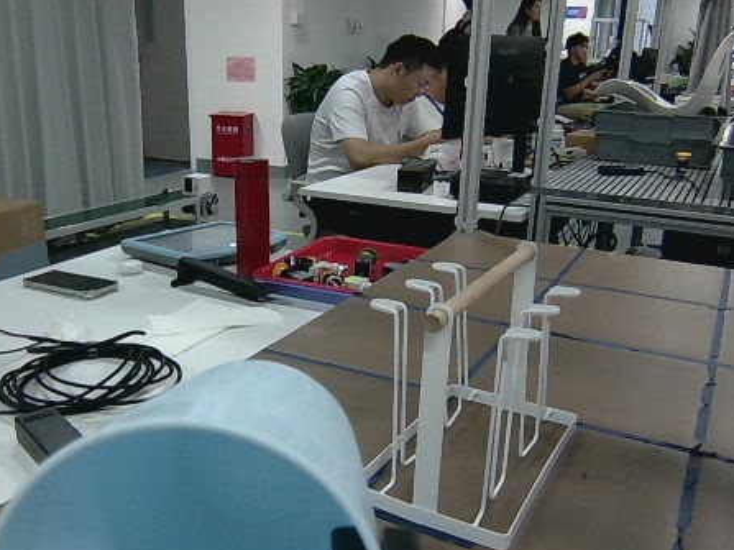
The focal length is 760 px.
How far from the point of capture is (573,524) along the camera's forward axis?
602mm

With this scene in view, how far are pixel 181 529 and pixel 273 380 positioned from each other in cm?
5.0

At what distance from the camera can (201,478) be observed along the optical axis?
0.693 feet

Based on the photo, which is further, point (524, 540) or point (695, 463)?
point (695, 463)

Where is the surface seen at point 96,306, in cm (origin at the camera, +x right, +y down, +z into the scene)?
(-45.2, 5.2, 125.0)

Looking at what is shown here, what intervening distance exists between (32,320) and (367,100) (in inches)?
74.32

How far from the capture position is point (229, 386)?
0.601ft

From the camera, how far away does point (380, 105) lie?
2869 mm

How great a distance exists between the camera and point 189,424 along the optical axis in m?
0.150

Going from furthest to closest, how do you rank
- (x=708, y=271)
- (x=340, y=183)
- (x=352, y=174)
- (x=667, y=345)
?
(x=352, y=174) → (x=340, y=183) → (x=708, y=271) → (x=667, y=345)

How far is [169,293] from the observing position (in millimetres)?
1331

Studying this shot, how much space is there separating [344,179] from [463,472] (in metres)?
1.911

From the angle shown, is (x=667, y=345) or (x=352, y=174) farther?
(x=352, y=174)

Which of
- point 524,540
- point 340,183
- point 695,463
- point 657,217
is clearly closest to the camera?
point 524,540

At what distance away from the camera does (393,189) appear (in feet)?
7.661

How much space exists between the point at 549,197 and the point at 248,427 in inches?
73.52

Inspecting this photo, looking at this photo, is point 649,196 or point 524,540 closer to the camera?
point 524,540

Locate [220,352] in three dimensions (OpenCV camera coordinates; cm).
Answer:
(-21.1, 11.2, 108.8)

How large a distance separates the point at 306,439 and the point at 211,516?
6.5 centimetres

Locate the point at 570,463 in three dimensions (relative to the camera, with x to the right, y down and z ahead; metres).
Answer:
(0.183, 0.170, 0.691)

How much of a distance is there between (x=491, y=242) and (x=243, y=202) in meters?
0.464

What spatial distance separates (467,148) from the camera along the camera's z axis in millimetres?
1430

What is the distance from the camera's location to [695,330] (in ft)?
3.391
